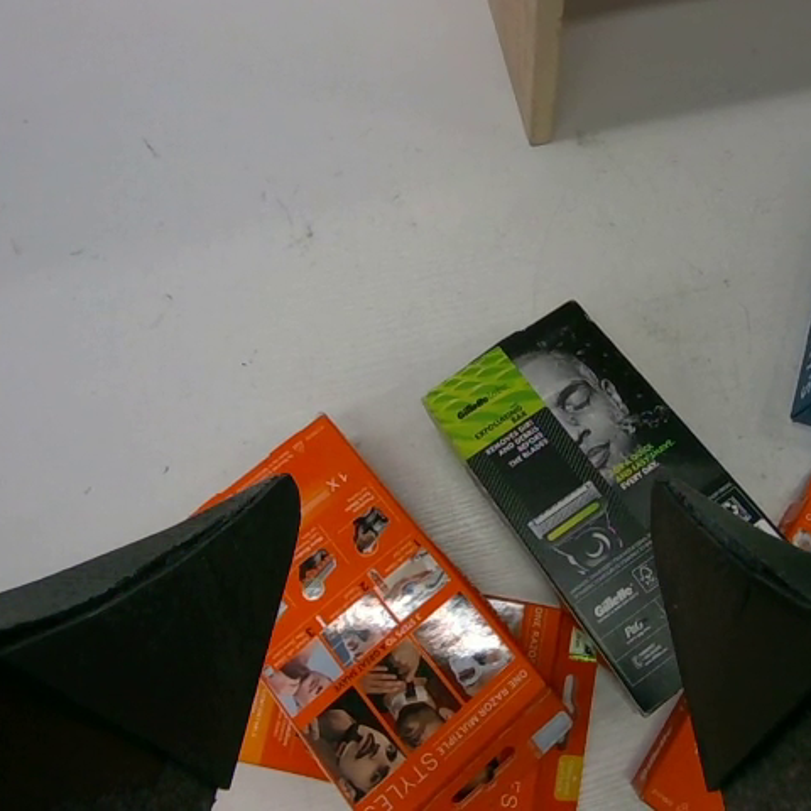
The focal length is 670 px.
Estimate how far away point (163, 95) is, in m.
0.460
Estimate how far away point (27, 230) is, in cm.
43.1
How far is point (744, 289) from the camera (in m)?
0.411
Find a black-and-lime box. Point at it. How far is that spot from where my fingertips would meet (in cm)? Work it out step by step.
Where the fingertips would meet: pixel (475, 489), depth ≈ 14.9 cm
Black-and-lime box: pixel (560, 429), depth ≈ 32.3 cm
Ahead = object depth − fingertip depth = 32.3 − 14.9 = 17.4 cm
Right of the fingertips ≈ 3.5 cm
Down from the fingertips ≈ -0.9 cm
Distance = √(ahead² + right² + down²) = √(17.4² + 3.5² + (-0.9)²) = 17.8 cm
